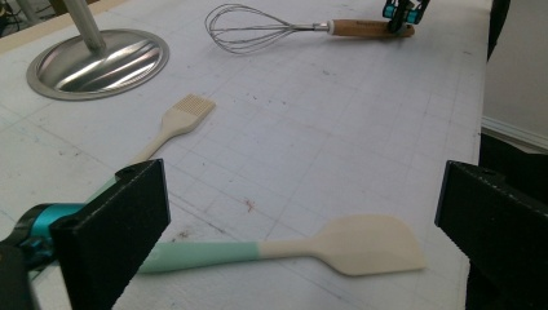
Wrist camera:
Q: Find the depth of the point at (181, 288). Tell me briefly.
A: I'd estimate 16.5 cm.
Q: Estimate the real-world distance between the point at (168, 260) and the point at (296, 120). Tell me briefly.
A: approx 16.0 cm
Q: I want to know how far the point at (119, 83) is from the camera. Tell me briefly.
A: Somewhere near 28.8 cm.
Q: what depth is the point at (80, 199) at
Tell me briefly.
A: Its depth is about 20.2 cm.
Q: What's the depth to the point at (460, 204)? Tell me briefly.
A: It's about 8.6 cm away.
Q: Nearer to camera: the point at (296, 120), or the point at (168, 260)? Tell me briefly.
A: I'd say the point at (168, 260).
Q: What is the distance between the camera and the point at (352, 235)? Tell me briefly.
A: Depth: 18.9 cm.
